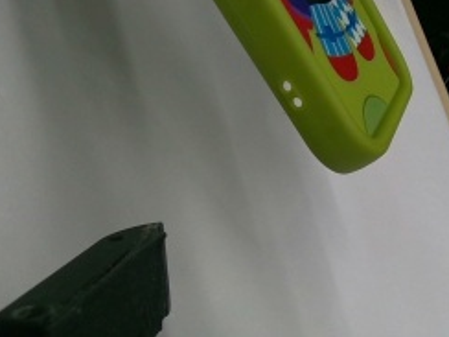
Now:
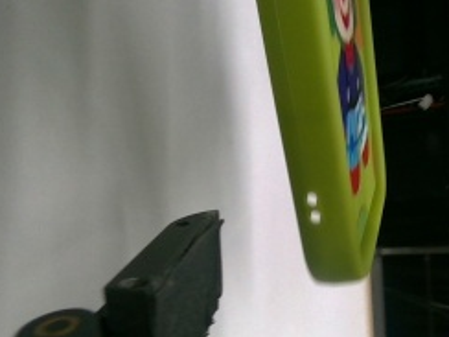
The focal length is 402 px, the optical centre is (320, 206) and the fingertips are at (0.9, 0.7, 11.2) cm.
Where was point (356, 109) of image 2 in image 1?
[330, 4]
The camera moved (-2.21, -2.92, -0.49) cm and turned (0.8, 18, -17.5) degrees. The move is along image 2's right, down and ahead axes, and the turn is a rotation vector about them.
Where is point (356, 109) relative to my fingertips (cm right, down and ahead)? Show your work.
Same point in image 1: (330, 4)
Lens distortion: small
Corrected for the turn = (330, 4) rotated by (-0.8, -18, 17.5) degrees = (265, 1)
Shift in y = 1 − 109 = -108 px
Pixels from centre = 1 − 206 = -205 px
Depth = (focal length × move down − pixels from centre × move ahead) / shift = (402 × (-2.92) − (-205) × (-0.49)) / (-108) = (-1173.84 − 100.45) / (-108) = -1274.29 / (-108) = 11.8 cm
Right of the camera = (x − centre x) × depth / focal length = (356 − 320) × 11.8 / 402 = 1.1 cm
Down from the camera = (y − centre y) × depth / focal length = (109 − 206) × 11.8 / 402 = -2.8 cm
Offset = (right, down, depth) − fingertips = (1.1, -2.8, 11.8) − (0.9, 0.7, 11.2) = (0.2, -3.5, 0.6) cm
Between the fingers? no
